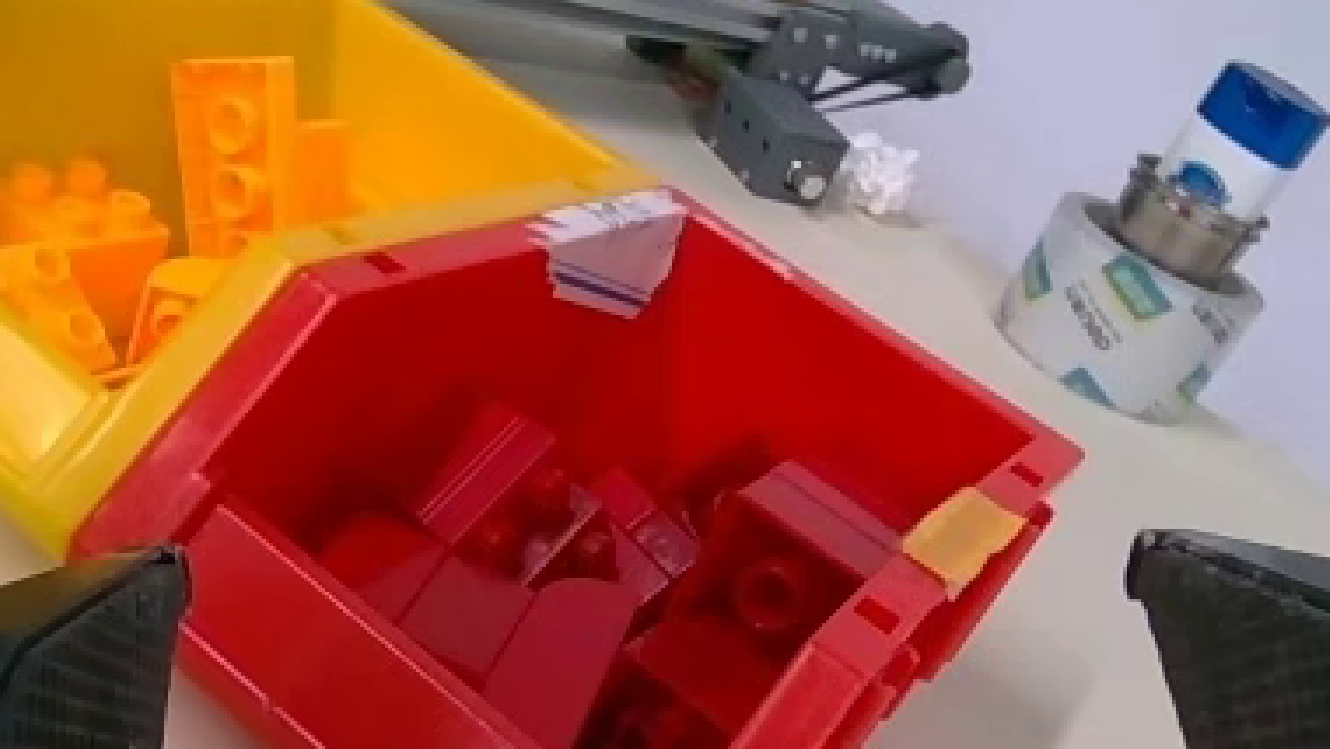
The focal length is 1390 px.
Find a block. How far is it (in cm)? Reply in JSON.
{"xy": [232, 106], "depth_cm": 33.3}
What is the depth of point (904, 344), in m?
0.32
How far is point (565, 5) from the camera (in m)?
0.60
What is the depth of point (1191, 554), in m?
0.10
